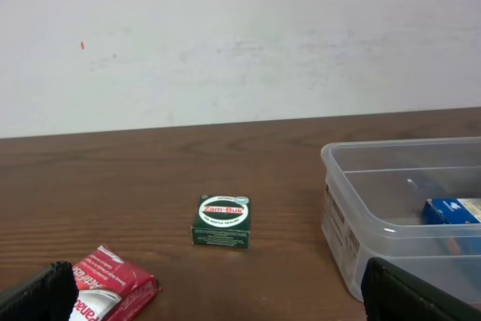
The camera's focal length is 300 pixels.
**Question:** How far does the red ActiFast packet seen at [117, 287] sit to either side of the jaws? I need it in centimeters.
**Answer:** 7.7 centimeters left

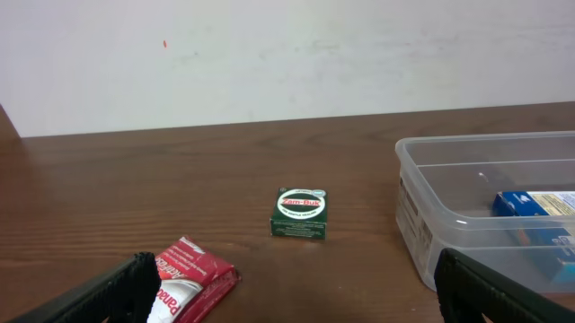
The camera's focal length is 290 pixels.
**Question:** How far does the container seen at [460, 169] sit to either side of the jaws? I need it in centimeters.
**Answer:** 19.1 centimeters right

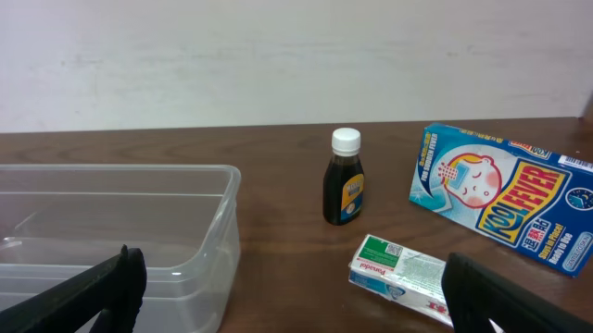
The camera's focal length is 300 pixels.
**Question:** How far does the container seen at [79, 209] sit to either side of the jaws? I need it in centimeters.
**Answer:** 24.4 centimeters left

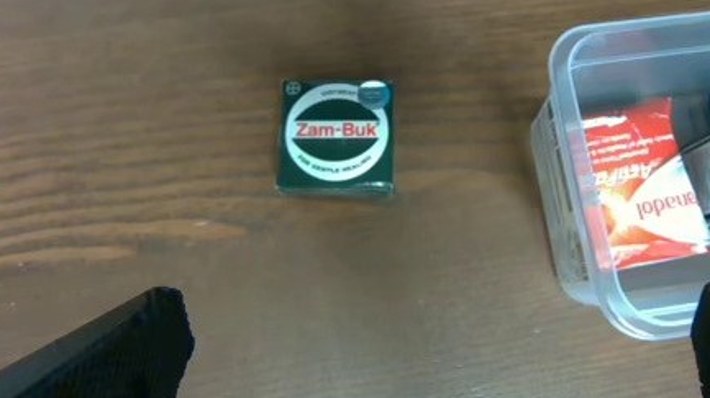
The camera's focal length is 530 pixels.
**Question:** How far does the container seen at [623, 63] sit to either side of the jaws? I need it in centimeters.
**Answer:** 9.8 centimeters right

